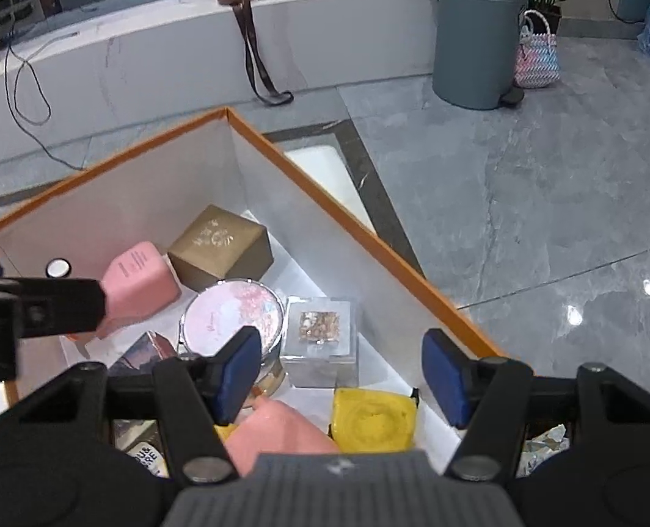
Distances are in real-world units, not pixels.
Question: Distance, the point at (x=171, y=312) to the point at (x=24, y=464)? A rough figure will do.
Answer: Approximately 12 inches

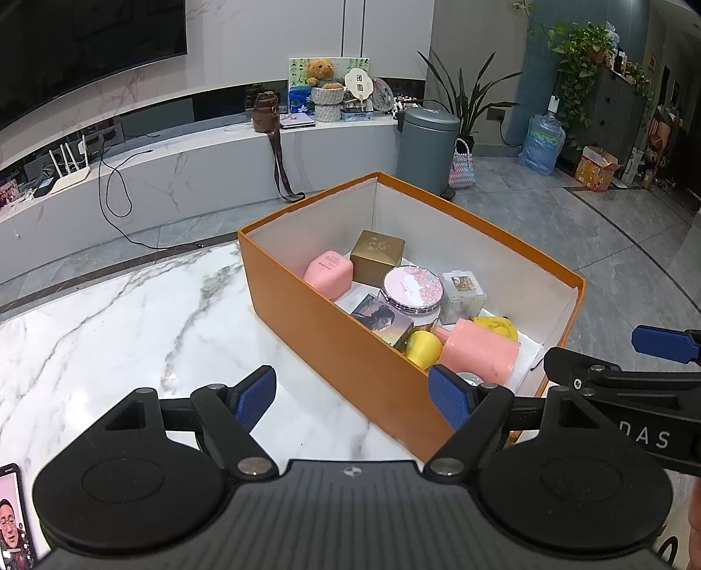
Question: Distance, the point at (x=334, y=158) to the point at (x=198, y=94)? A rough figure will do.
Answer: Approximately 28 inches

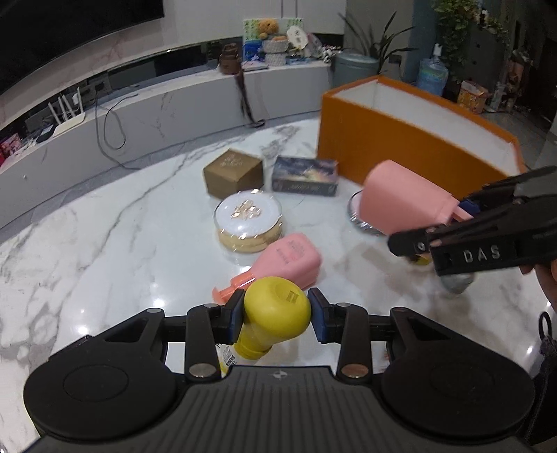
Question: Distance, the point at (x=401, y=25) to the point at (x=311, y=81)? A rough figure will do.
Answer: Approximately 44 inches

